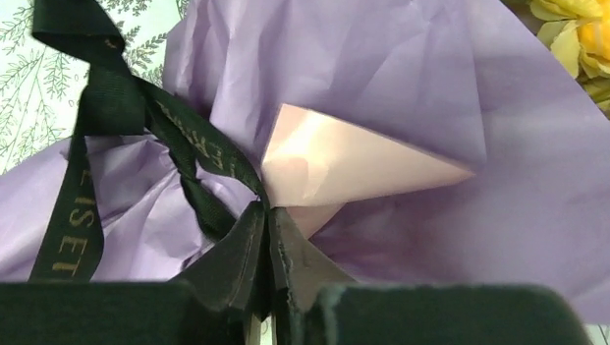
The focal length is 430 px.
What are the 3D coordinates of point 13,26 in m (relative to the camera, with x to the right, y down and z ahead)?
(-0.193, -0.097, 0.261)

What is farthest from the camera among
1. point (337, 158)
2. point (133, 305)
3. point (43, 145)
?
point (43, 145)

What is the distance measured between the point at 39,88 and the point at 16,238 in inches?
5.22

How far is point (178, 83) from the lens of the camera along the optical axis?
162mm

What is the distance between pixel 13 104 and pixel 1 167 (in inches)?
1.62

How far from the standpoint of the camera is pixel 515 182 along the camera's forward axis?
0.17m

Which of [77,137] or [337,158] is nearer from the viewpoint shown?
[337,158]

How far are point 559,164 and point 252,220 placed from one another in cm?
12.1

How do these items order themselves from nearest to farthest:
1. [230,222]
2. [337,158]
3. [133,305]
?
[133,305]
[337,158]
[230,222]

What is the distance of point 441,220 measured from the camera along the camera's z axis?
171 millimetres

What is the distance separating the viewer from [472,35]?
0.16 metres

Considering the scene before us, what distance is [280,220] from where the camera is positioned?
0.12 metres

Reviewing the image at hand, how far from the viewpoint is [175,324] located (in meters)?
0.04

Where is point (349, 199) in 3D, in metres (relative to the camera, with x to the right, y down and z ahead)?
(0.014, 0.009, 0.144)

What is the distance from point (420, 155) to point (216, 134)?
0.07 metres

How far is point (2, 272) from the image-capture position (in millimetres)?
166

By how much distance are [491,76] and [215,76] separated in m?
0.10

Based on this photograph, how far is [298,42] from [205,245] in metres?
0.08

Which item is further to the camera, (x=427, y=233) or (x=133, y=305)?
(x=427, y=233)

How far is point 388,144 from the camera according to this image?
0.462ft

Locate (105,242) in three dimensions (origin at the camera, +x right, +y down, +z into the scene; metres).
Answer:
(-0.083, 0.029, 0.170)

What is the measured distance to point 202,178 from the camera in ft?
0.55

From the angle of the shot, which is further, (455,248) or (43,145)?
(43,145)
